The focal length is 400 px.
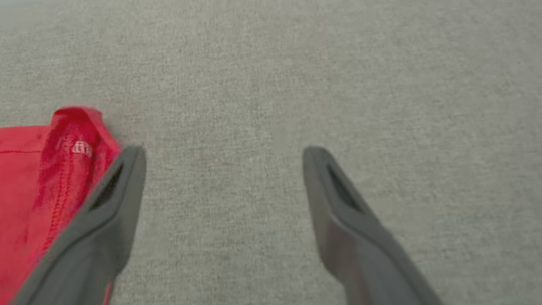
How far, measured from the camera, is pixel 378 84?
232 millimetres

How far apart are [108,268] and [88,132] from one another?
0.138 meters

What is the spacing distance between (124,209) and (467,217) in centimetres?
15.6

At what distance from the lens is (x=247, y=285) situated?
0.546ft

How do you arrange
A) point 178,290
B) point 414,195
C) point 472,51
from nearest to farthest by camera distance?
point 178,290
point 414,195
point 472,51

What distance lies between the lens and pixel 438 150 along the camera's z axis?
0.674ft

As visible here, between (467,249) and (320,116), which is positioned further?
(320,116)

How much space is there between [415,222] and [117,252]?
140mm

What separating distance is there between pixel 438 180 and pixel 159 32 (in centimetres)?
20.0

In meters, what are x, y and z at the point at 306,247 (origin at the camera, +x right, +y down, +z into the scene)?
(0.015, 0.041, 0.176)

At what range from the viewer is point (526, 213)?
18.6 centimetres

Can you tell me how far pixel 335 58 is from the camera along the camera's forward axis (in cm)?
24.6

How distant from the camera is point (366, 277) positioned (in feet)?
0.245

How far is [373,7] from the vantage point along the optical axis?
278mm

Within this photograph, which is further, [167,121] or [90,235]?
[167,121]

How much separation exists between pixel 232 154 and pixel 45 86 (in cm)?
13.9

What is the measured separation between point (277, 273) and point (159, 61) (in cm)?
15.6

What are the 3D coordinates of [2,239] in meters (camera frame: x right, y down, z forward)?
(-0.127, 0.042, 0.174)

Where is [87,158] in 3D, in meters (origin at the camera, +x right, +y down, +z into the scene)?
(-0.093, 0.003, 0.192)

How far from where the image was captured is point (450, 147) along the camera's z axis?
20.7cm

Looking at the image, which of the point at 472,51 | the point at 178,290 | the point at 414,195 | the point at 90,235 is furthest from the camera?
the point at 472,51

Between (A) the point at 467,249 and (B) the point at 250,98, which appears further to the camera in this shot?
(B) the point at 250,98

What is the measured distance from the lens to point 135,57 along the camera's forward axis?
0.836 ft
